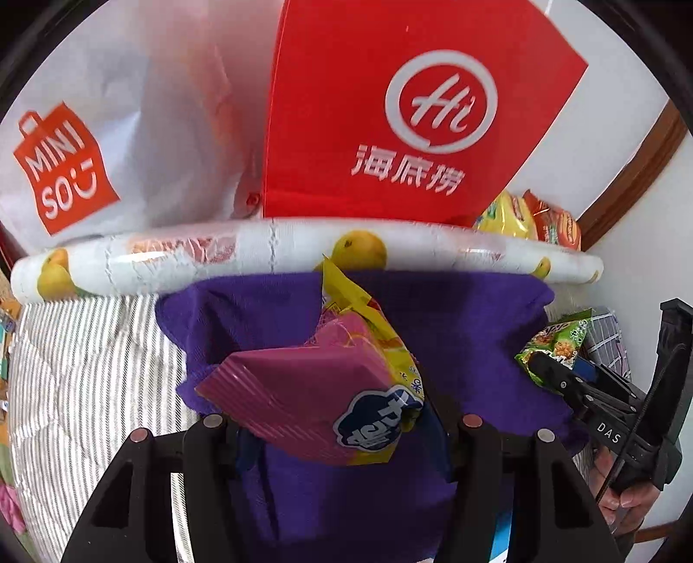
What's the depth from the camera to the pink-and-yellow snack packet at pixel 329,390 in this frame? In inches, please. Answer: The depth is 2.9 inches.
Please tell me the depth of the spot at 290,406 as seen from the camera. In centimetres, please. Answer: Approximately 7.2 centimetres.
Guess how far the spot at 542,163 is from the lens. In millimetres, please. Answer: 302 millimetres or so.
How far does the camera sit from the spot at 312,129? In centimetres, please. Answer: I'd estimate 14.9 centimetres.
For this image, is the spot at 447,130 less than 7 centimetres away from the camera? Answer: No
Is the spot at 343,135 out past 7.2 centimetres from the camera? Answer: Yes
